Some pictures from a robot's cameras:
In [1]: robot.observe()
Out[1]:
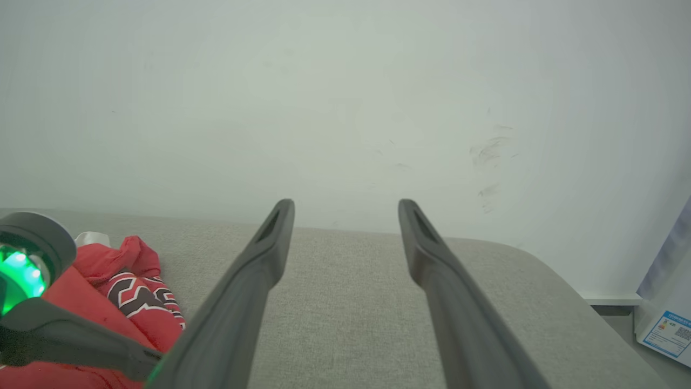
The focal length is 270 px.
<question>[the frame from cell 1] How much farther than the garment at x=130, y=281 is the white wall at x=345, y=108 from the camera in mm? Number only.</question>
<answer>322</answer>
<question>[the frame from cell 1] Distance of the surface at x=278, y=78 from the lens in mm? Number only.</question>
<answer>542</answer>
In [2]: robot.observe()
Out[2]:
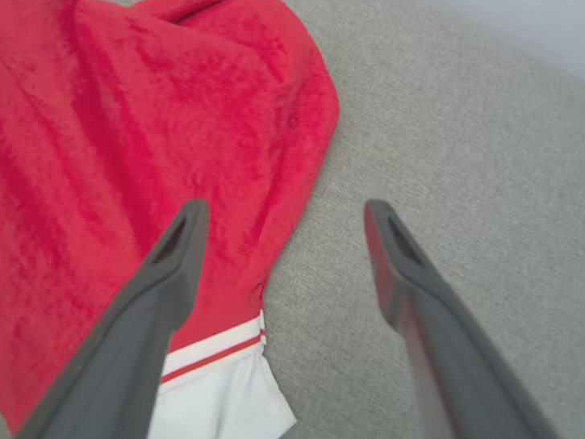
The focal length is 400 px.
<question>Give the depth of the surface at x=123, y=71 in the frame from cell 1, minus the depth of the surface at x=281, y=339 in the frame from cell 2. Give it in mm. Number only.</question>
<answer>297</answer>
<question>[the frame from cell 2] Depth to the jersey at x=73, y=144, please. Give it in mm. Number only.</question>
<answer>252</answer>
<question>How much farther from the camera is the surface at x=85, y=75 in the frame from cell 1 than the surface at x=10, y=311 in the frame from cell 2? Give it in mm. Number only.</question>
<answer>328</answer>
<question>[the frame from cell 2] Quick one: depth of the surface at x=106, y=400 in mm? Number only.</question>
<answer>62</answer>
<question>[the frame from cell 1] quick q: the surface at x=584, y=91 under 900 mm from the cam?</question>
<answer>Yes.</answer>
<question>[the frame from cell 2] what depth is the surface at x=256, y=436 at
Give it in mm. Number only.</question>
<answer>235</answer>
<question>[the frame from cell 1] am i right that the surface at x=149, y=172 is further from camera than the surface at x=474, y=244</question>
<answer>Yes.</answer>
